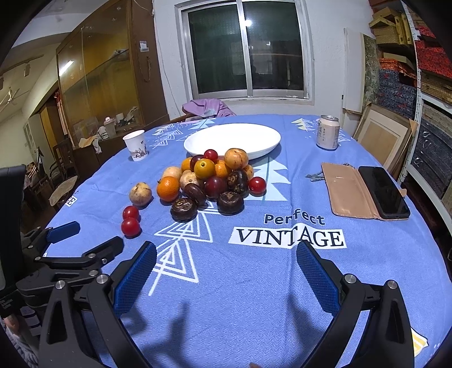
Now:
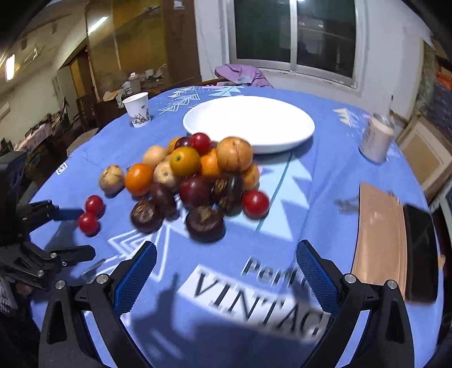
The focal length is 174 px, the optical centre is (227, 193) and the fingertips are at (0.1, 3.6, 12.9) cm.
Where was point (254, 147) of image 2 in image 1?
[246, 153]
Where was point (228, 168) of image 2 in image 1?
[234, 167]
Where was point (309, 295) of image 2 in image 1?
[311, 223]
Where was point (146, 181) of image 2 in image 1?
[176, 187]
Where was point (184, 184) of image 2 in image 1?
[209, 181]
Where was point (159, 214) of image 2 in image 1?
[195, 206]
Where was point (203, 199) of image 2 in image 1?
[224, 188]
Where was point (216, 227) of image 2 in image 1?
[239, 200]
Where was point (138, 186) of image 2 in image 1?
[169, 192]
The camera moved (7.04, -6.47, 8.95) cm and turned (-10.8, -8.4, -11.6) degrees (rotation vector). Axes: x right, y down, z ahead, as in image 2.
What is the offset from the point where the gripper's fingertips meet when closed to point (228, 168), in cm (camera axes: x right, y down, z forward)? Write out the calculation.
In image 1: (234, 167)
Lens distortion: small
Without the rotation = (234, 167) rotated by (10.8, 8.4, 11.6) degrees = (270, 136)
Parallax in x = 270 − 228 = 42 px
Pixels from centre = 270 − 227 = 43 px
Depth = (focal length × move right − pixels from centre × move ahead) / parallax = (174 × 7.04 − 43 × 8.95) / 42 = (1224.96 − 384.85) / 42 = 840.11 / 42 = 20.0 cm
Right of the camera = (x − centre x) × depth / focal length = (228 − 227) × 20.0 / 174 = 0.1 cm
Down from the camera = (y − centre y) × depth / focal length = (168 − 193) × 20.0 / 174 = -2.9 cm
From the fingertips = (right, down, depth) − fingertips = (0.1, -2.9, 20.0) − (0.1, 3.6, 12.9) = (0.0, -6.5, 7.1) cm
Between the fingers? no
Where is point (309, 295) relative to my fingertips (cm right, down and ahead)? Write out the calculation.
In image 1: (311, 223)
Lens distortion: too large to triangulate
Estimated depth ≈ 12.5 cm
Right of the camera ≈ 7.4 cm
Down from the camera ≈ 9.2 cm
From the fingertips = (right, down, depth) − fingertips = (7.4, 9.2, 12.5) − (0.1, 3.6, 12.9) = (7.3, 5.6, -0.4) cm
Between the fingers? no
